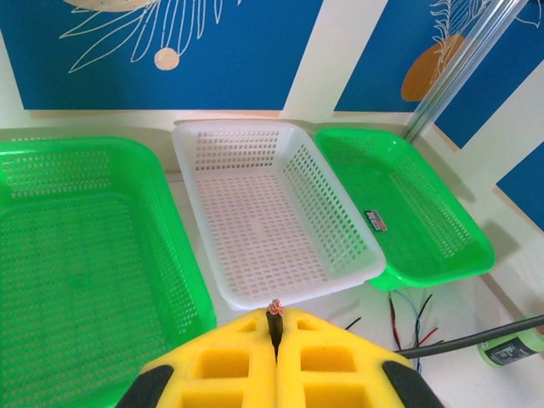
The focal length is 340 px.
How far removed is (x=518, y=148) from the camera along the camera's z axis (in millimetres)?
669

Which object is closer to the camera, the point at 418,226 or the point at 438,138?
the point at 418,226

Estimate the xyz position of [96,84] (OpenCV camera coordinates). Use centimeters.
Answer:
(-25.1, -17.0, 47.3)

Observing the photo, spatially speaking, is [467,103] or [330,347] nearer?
[330,347]

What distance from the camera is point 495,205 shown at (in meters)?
0.72

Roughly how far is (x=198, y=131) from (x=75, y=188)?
0.22 meters

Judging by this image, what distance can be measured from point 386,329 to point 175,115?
501 mm

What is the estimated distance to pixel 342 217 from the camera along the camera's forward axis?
1.861ft

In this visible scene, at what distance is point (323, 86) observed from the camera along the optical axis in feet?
2.12

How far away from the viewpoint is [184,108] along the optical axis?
0.56m

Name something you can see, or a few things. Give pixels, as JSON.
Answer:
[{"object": "black cable", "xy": [274, 317]}]

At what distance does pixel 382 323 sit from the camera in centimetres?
55.2

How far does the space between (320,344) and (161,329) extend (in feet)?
1.40

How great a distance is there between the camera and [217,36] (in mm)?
488

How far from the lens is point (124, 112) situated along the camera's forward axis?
524 millimetres

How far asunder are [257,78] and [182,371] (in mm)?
567

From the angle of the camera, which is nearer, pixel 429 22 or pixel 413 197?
pixel 429 22

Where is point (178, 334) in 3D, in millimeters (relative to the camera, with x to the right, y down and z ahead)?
(-121, 169, 430)
